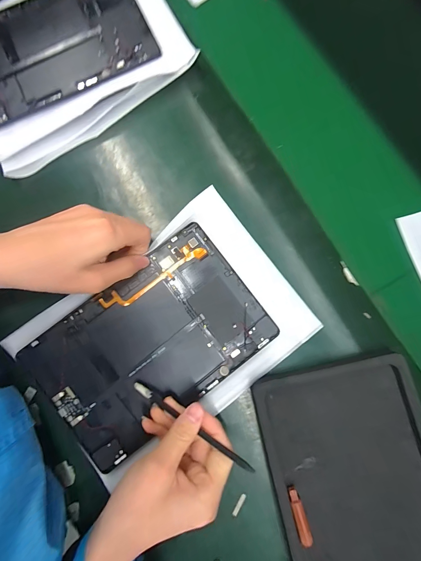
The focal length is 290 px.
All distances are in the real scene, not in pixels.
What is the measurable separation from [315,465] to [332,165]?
40.6 centimetres

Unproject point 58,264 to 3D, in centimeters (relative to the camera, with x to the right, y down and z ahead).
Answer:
(-12.5, -1.4, 23.9)

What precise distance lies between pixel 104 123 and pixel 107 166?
5.4cm

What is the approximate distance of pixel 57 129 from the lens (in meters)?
0.35

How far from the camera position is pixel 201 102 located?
364 millimetres

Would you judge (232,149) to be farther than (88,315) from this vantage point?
Yes

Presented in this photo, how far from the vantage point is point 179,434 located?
0.842ft

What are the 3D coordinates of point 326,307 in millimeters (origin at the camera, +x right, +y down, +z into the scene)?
(130, 31, 326)

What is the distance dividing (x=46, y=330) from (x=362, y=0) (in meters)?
0.60

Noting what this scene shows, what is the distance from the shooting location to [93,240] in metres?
0.25

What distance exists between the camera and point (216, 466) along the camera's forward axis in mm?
254

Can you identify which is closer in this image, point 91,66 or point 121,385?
point 121,385

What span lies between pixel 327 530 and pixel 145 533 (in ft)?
0.58

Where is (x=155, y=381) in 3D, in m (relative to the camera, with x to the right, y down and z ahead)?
(-0.059, 0.109, 0.312)

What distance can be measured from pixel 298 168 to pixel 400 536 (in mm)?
464

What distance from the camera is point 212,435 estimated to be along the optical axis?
0.27m

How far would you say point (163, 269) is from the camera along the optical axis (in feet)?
1.05

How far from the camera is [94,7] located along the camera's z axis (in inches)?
14.68

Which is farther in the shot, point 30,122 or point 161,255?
point 30,122

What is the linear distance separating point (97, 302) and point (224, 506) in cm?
25.0

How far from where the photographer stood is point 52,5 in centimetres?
37.6
